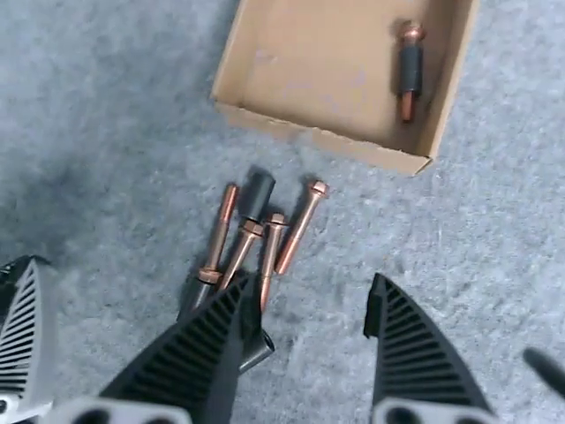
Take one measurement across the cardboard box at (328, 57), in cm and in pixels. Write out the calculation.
True size ~ 15.2 cm
Opposite edges: (230, 31), (456, 91)
Apparent size = sqrt((456 - 230)**2 + (91 - 31)**2) = 234 px
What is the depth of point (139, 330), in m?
0.304
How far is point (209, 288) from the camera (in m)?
0.292
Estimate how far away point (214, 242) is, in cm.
29.9
